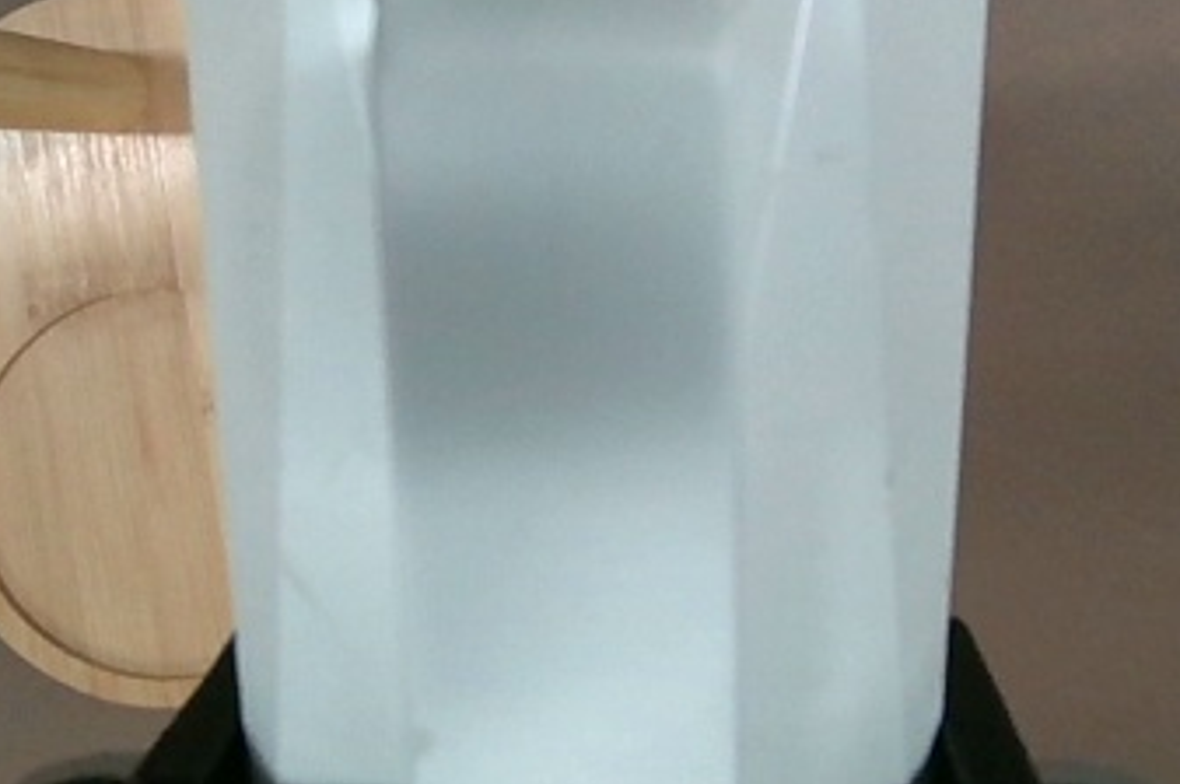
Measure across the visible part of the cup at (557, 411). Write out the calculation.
Actual span ≈ 6.3 cm
Edges: (222, 411), (961, 411)
Span in the image = 961 - 222 = 739 px
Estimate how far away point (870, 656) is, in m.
0.113
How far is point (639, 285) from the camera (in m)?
0.086
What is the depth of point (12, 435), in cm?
41.1
